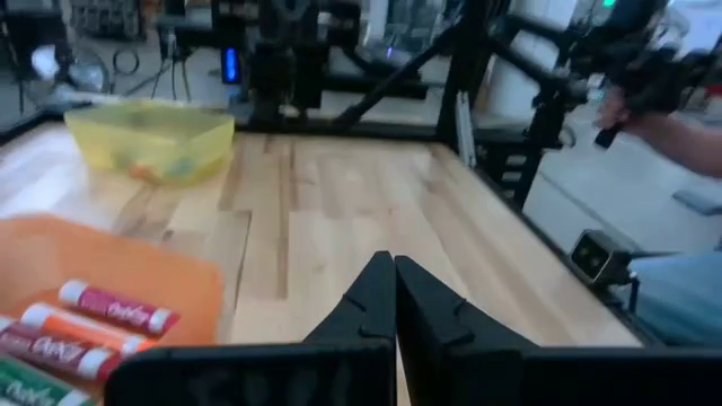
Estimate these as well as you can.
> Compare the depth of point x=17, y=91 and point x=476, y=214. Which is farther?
That would be point x=17, y=91.
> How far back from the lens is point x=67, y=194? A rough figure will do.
Around 434 millimeters.
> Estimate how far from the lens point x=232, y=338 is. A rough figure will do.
That's 287 millimeters.
